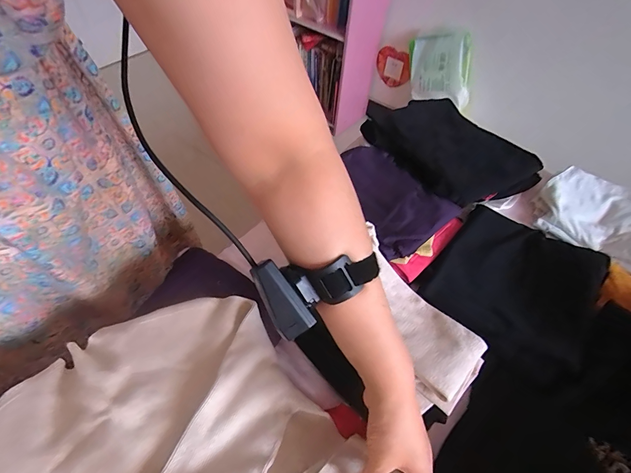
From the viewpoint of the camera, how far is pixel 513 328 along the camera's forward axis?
492mm

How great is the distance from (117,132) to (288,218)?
0.438m

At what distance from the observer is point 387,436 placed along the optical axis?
0.990ft

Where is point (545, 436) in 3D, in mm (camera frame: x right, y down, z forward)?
(284, 247, 409)

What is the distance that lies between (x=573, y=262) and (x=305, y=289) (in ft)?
1.656

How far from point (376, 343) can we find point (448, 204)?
0.399 metres

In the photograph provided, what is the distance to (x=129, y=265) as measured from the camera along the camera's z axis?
2.097 feet

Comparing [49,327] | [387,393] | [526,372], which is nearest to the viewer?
[387,393]

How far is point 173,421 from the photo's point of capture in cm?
37.2

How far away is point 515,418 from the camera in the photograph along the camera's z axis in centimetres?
43.5

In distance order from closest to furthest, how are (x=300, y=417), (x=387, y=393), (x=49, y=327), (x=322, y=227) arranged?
(x=322, y=227), (x=387, y=393), (x=300, y=417), (x=49, y=327)

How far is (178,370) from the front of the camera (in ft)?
1.369

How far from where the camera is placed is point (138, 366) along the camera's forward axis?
1.362 ft

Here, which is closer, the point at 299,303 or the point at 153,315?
the point at 299,303

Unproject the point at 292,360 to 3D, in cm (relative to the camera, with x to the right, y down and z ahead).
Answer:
(-3.3, 17.9, 48.0)

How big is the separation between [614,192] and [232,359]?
795mm

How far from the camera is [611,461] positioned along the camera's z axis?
14.17 inches

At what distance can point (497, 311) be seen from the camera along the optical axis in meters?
0.509

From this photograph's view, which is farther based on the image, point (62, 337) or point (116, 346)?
point (62, 337)

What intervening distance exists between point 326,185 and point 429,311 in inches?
11.21

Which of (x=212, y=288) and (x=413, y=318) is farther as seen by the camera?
(x=212, y=288)

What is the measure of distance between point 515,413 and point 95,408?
51.3cm

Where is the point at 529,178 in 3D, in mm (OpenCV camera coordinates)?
(428, -115, 681)
